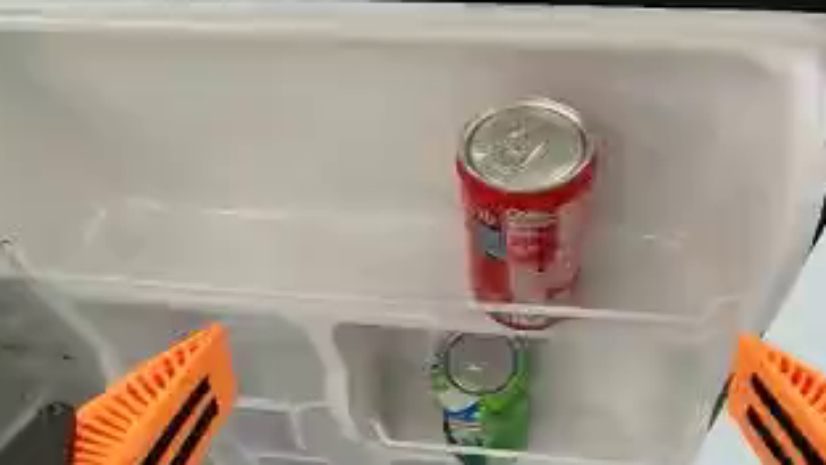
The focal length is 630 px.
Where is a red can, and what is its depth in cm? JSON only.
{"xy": [526, 207], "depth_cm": 23.7}
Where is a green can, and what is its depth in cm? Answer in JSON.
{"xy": [481, 402], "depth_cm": 37.7}
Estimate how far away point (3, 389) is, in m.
0.612
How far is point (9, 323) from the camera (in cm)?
52.9
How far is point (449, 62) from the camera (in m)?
0.264
